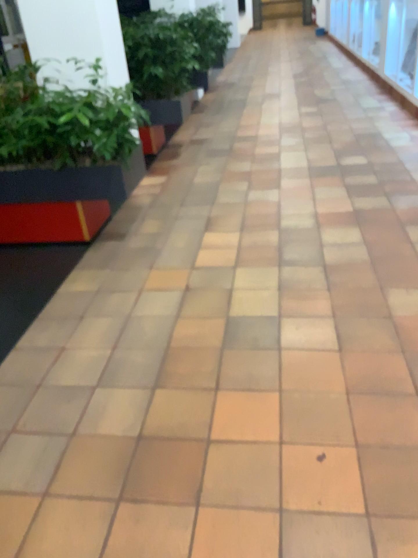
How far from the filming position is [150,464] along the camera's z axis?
1.60 metres

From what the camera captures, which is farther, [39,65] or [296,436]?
[39,65]

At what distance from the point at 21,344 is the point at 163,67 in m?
3.20

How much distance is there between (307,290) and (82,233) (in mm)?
1538

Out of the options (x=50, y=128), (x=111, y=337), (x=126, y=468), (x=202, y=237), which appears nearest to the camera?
(x=126, y=468)

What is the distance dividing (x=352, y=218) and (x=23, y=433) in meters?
2.36

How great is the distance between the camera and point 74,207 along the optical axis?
3.00 meters

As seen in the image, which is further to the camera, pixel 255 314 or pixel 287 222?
pixel 287 222

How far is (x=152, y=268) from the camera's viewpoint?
111 inches

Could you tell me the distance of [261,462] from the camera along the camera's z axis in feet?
5.13

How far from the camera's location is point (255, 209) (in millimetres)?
3459

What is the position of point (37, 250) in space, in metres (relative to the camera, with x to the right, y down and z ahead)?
(-1.15, -0.15, 3.17)

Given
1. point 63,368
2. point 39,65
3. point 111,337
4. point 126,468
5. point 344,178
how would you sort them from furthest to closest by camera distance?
point 344,178, point 39,65, point 111,337, point 63,368, point 126,468

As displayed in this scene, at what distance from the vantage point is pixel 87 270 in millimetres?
2859

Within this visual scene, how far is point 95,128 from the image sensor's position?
9.04 feet

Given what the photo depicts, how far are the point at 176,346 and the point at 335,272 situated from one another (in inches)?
38.9

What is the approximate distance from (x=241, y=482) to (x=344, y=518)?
32 centimetres

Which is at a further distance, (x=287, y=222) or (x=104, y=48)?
(x=104, y=48)

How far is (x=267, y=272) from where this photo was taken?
2633 mm

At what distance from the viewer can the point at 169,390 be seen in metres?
1.90

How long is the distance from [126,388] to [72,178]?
4.94 ft

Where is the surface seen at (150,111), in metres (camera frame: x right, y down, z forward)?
(-0.56, -1.57, 4.58)

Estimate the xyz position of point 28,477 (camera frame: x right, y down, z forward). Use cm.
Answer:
(-61, 69, 160)
